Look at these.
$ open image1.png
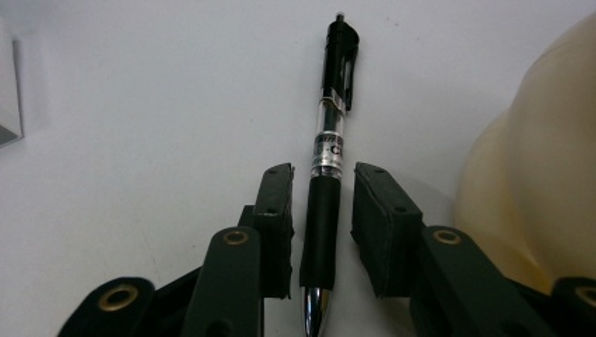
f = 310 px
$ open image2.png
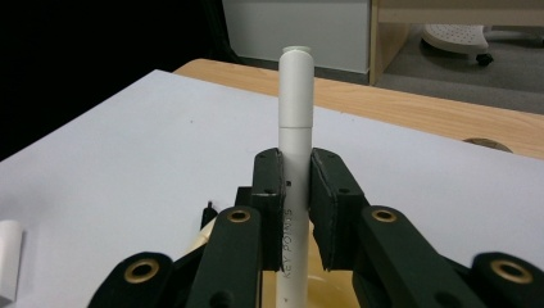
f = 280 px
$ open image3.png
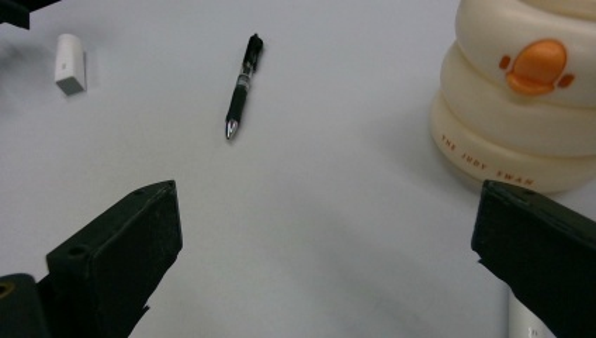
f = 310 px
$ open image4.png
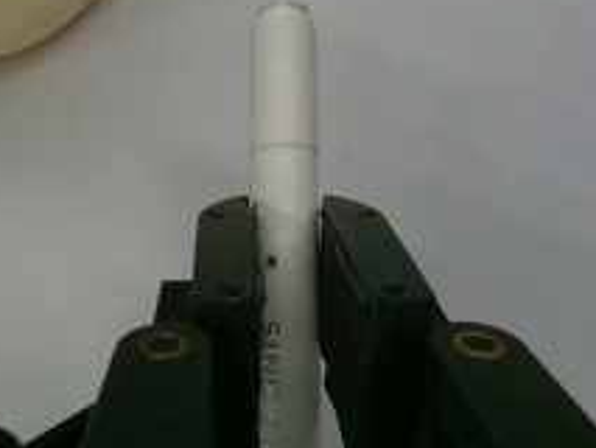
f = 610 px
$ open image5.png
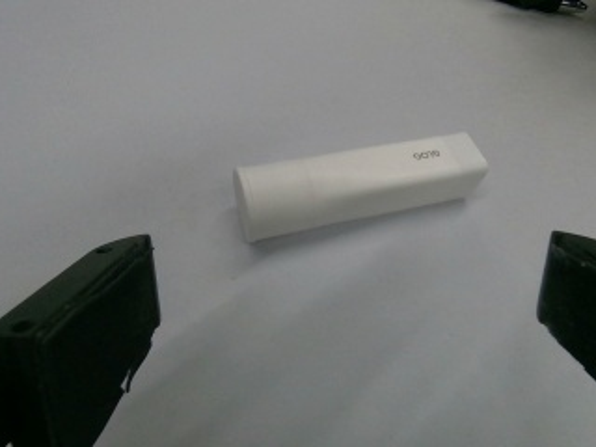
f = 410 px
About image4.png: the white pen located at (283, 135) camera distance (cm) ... 9.6
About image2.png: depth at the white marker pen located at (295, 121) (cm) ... 9.6
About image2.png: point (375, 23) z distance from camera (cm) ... 125.8
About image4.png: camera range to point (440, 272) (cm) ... 16.0
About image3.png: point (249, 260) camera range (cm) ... 17.7
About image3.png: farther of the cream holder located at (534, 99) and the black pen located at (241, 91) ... black pen
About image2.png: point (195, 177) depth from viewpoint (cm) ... 30.6
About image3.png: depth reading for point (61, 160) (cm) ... 24.9
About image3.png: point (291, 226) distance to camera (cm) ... 18.7
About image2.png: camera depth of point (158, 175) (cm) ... 32.1
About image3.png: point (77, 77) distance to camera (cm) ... 30.3
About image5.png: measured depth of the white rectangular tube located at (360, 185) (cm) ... 13.6
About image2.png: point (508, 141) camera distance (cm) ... 28.2
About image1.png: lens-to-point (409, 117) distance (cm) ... 13.2
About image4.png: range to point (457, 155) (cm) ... 17.2
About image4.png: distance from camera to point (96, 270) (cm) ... 15.7
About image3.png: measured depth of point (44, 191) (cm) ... 23.0
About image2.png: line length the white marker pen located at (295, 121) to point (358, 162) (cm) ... 19.7
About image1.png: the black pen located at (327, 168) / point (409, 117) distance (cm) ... 5.7
